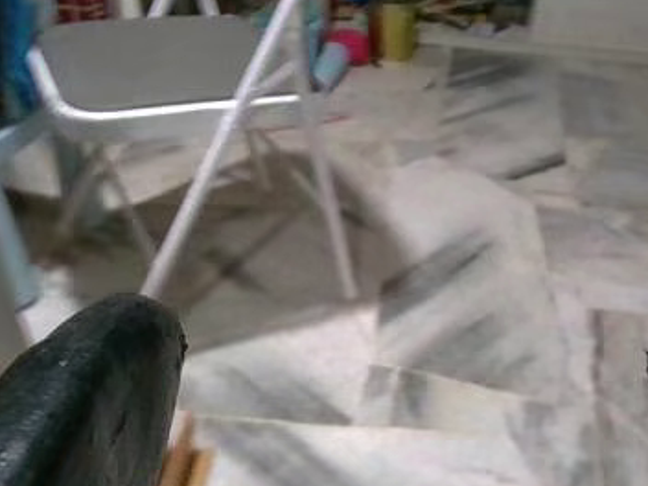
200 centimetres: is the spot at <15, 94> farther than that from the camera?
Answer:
No
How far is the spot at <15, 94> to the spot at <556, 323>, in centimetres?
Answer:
94.9 centimetres
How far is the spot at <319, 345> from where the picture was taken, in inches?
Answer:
47.8 inches
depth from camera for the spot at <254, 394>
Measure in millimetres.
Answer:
1126 millimetres
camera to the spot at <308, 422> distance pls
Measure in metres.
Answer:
1.083 metres
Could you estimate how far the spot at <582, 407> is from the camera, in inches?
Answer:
43.9 inches
